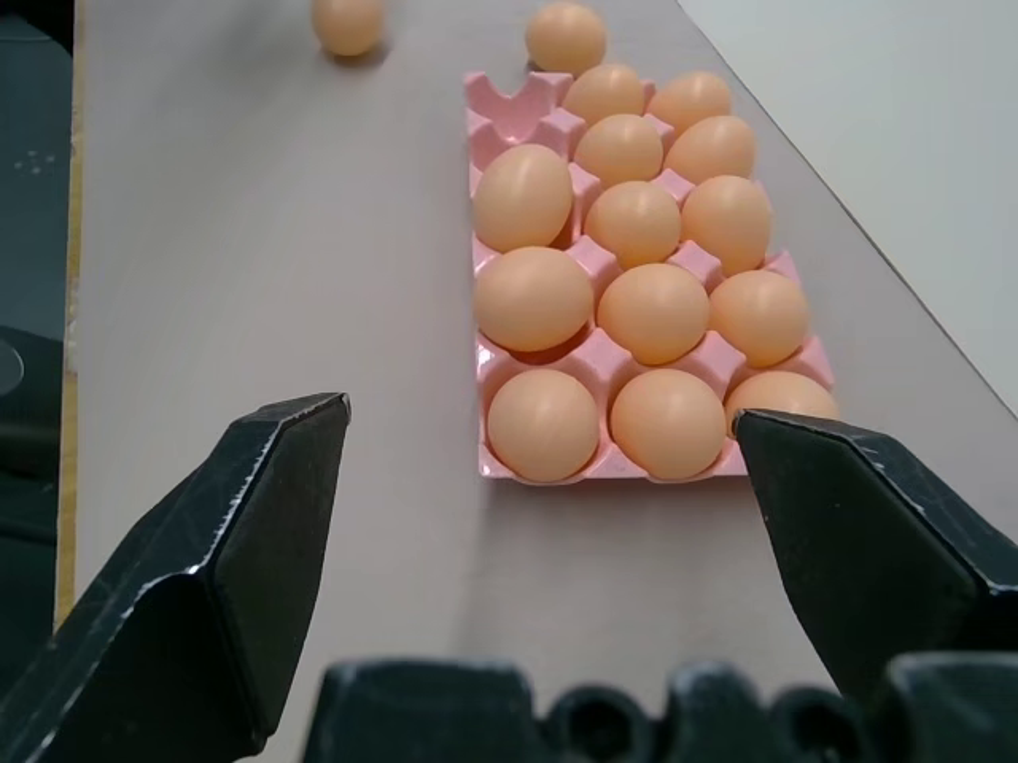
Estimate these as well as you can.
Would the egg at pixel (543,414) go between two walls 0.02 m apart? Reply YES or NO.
NO
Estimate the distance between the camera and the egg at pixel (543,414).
~0.210 m
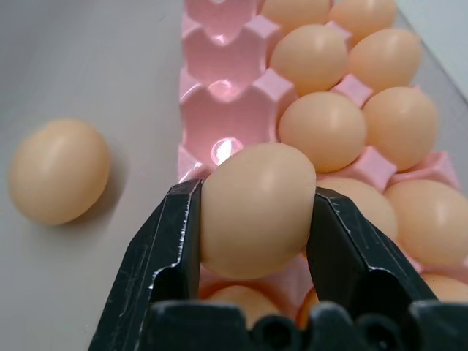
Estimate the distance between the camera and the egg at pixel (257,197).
~0.082 m
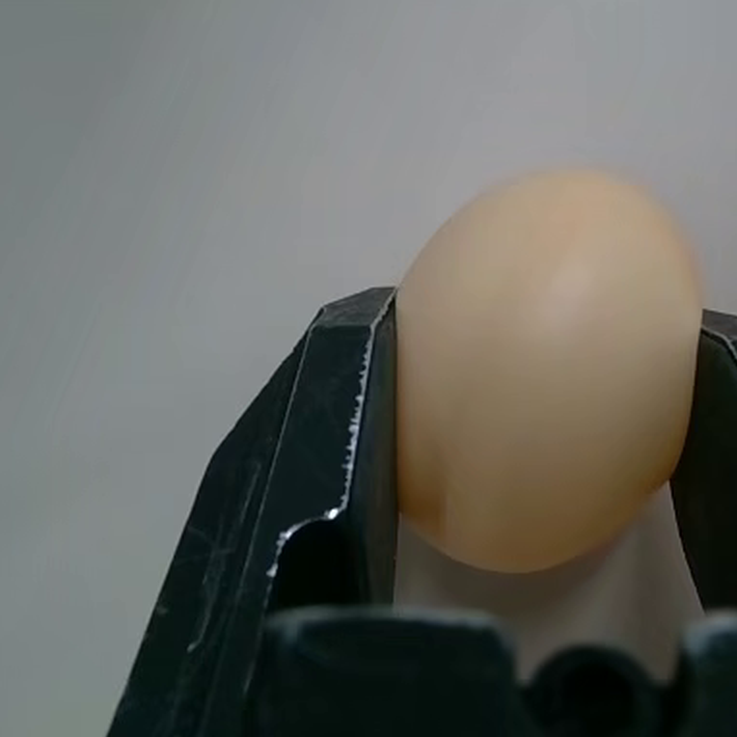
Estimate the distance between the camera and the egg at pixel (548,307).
~0.077 m
